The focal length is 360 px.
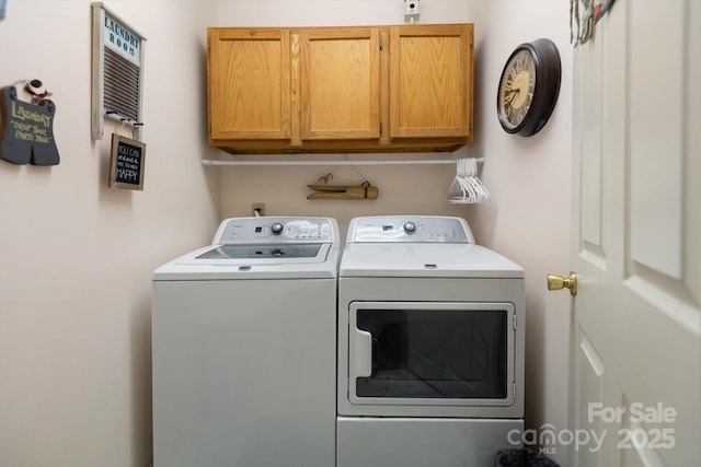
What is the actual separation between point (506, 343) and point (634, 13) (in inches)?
43.1

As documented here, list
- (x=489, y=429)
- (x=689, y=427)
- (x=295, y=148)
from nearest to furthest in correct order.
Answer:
(x=689, y=427)
(x=489, y=429)
(x=295, y=148)

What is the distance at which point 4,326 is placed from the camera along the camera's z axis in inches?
37.0

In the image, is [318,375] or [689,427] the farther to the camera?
[318,375]

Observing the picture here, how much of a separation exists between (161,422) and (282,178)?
1536 millimetres

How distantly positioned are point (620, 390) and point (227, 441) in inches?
51.8

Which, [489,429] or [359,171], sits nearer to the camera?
[489,429]

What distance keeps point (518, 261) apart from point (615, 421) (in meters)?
1.00

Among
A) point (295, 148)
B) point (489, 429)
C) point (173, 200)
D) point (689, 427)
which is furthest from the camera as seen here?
point (295, 148)

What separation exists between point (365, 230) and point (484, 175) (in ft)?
2.52

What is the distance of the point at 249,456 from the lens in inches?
55.1

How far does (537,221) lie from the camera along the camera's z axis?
4.84ft

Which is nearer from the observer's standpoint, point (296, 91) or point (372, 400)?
point (372, 400)

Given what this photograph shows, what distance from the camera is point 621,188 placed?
0.69 meters

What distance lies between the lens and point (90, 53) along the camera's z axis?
47.8 inches

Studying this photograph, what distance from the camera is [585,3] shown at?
2.93 ft

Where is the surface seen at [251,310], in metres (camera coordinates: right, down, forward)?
(-0.38, 0.29, 1.37)

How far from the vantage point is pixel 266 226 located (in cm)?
205

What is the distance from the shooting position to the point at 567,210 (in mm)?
1247

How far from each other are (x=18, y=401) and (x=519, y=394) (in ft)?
5.25

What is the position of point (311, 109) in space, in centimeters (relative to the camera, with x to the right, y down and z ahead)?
(-22, -69, 201)

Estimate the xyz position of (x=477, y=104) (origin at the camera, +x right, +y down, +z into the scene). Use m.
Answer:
(0.78, -0.79, 2.21)

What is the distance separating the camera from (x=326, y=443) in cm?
139
